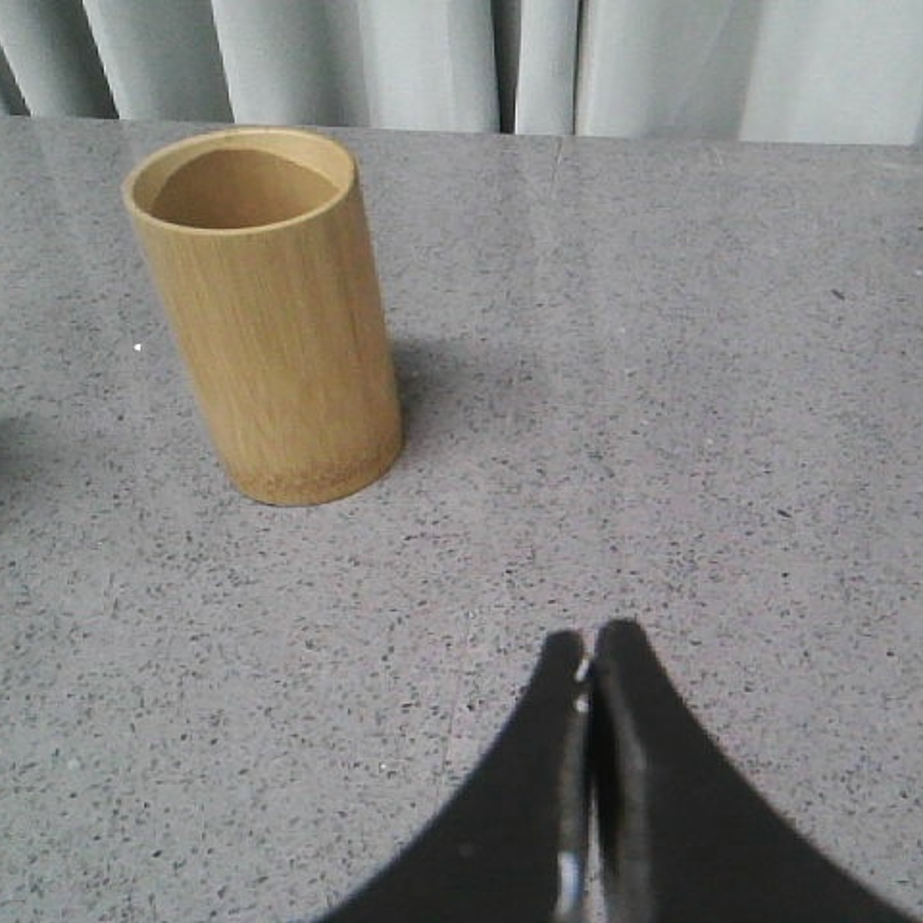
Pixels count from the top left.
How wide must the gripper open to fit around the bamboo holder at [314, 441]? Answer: 7.4cm
